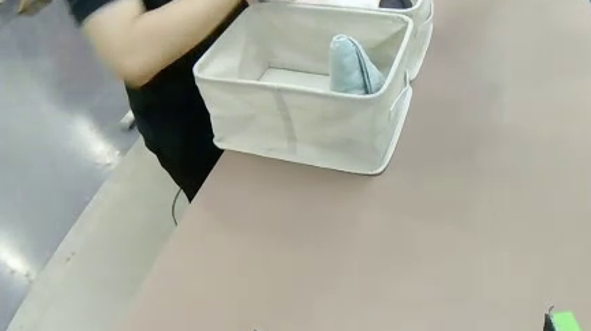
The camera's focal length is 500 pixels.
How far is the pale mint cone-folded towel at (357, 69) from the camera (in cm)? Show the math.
Physical size ≈ 6.7 cm
Edge pixels: (357, 42), (357, 94)
Size in pixels = 94 − 42 = 52 px
Distance = focal length × physical size ÷ size in pixels = 500 × 6.7 ÷ 52 = 64.4 cm
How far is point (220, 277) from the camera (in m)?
0.603
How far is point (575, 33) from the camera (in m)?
0.946
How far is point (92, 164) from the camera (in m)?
1.990
